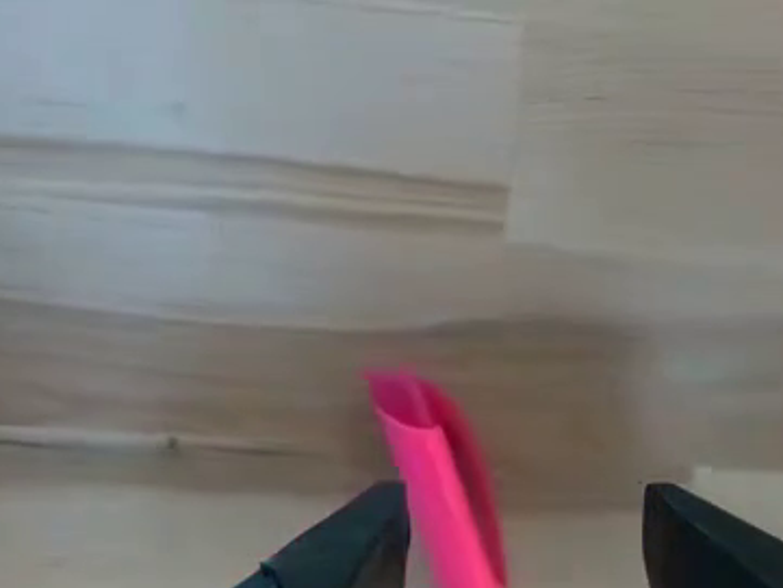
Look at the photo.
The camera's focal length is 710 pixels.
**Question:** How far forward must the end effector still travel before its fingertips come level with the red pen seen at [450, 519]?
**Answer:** 30mm

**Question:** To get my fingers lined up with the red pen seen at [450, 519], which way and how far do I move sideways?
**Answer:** 15mm left

